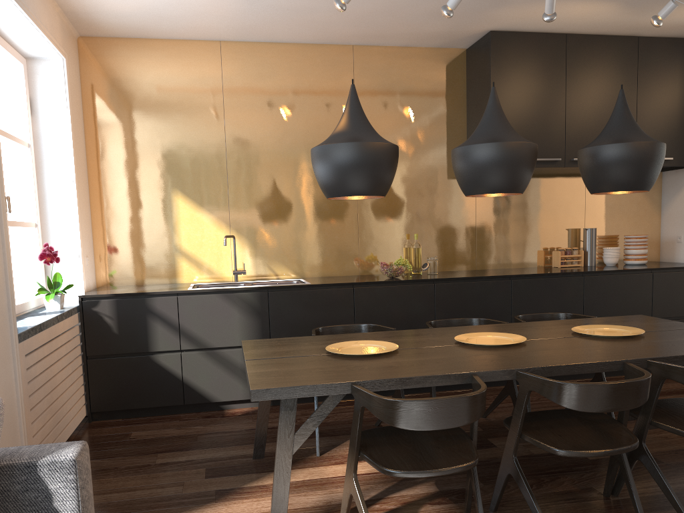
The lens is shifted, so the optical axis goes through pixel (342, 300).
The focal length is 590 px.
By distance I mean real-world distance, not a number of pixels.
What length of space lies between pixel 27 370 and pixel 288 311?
179 cm

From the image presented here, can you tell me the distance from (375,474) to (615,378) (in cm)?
274

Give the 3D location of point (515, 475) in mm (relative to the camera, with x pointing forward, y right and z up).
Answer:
(2461, 722, -729)

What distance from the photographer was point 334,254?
5.02m

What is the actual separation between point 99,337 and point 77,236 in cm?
75

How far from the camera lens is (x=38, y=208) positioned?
405cm

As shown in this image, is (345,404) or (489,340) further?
(345,404)

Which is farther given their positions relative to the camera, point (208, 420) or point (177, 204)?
point (177, 204)

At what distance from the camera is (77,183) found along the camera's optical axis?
4.23 metres

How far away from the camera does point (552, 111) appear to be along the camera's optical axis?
4766 mm

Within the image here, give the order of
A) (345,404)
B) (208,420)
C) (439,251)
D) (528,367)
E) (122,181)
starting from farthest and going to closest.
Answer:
(439,251) → (122,181) → (345,404) → (208,420) → (528,367)

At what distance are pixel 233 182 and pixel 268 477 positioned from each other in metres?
2.60

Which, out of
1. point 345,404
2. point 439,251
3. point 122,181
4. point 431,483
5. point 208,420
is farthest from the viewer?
point 439,251

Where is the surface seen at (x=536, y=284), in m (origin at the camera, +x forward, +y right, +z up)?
(4.64, 1.53, 0.13)

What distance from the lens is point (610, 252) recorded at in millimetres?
5274

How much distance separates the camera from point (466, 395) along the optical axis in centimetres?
207

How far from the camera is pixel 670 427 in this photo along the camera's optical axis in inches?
97.4

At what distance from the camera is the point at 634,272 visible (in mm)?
4829

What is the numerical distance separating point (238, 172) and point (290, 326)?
1.40m

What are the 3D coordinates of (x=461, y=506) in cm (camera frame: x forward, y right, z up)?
(268, 54, -93)

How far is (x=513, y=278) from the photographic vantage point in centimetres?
462

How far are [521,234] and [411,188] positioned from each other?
1116 millimetres
